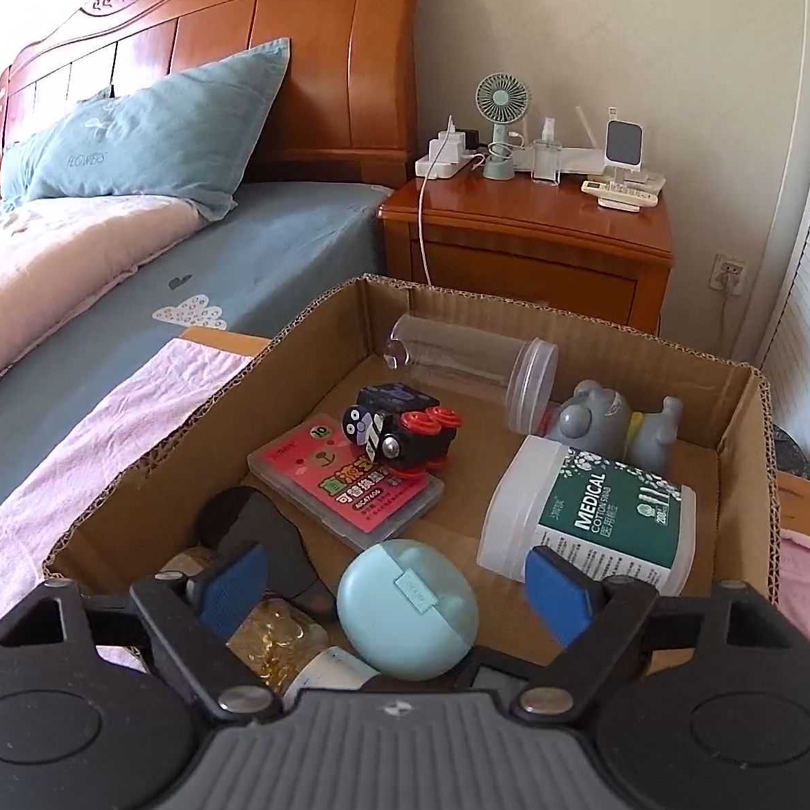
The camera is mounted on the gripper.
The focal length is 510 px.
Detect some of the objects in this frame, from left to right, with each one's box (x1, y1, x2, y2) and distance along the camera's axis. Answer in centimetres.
1. blue pillow: [0, 86, 114, 207]; 116.5 cm
2. blue pillow: [22, 38, 290, 221]; 77.9 cm
3. cardboard box: [47, 277, 779, 663]; 30.1 cm
4. black plastic object: [195, 487, 337, 622]; 23.6 cm
5. clear bottle: [227, 598, 379, 709]; 16.4 cm
6. light blue round case: [337, 539, 478, 681]; 17.5 cm
7. black and red toy: [343, 382, 463, 477]; 23.2 cm
8. wooden nightstand: [378, 169, 674, 333]; 72.4 cm
9. clear plastic cylinder: [385, 315, 558, 434]; 25.9 cm
10. green desk fan: [476, 73, 530, 180]; 76.8 cm
11. clear bottle: [532, 117, 562, 186]; 81.3 cm
12. gray elephant toy: [545, 380, 632, 461]; 23.5 cm

